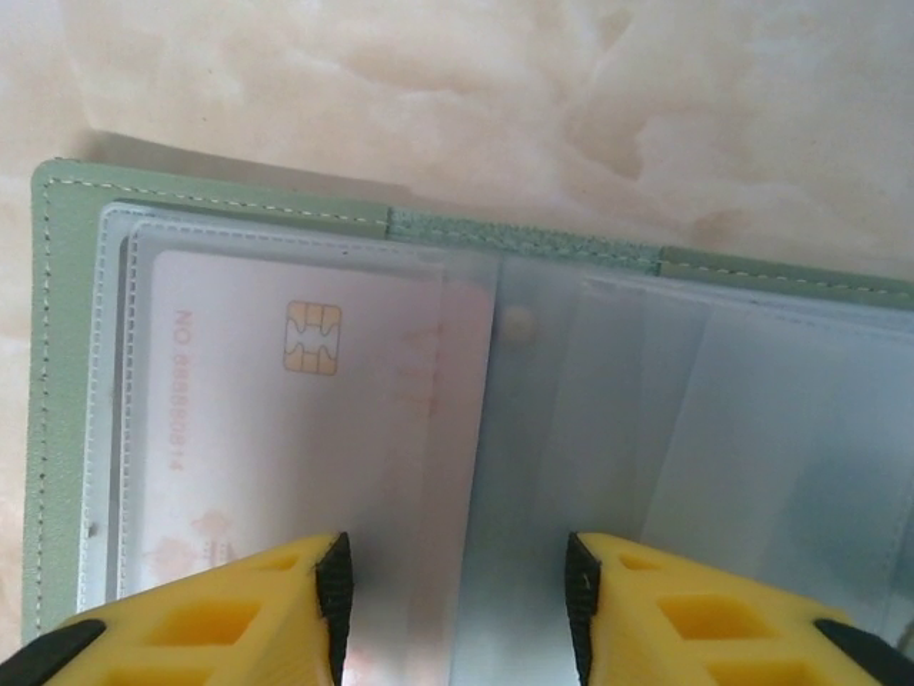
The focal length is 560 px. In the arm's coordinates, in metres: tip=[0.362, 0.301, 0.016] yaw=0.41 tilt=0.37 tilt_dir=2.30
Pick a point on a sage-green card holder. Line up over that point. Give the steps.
Sage-green card holder: pixel (267, 368)
Spot straight below the gripper: (461, 561)
Gap right in the picture: about -0.030 m
Gap up in the picture: about 0.033 m
Picture right, in the arm's axes = (cos(yaw), sin(yaw)) = (cos(0.41), sin(0.41)) = (0.917, 0.399)
Picture up, in the arm's axes = (-sin(yaw), cos(yaw)) = (-0.399, 0.917)
Move = gap right * picture right + gap up * picture up = -0.030 * (0.917, 0.399) + 0.033 * (-0.399, 0.917) = (-0.041, 0.018) m
Target = tip + move = (0.362, 0.301) + (-0.041, 0.018) = (0.321, 0.319) m
Length of the move = sqrt((-0.041)^2 + 0.018^2) = 0.045 m
Lined up to begin with (within 0.02 m)? 0.045 >= 0.02, so no
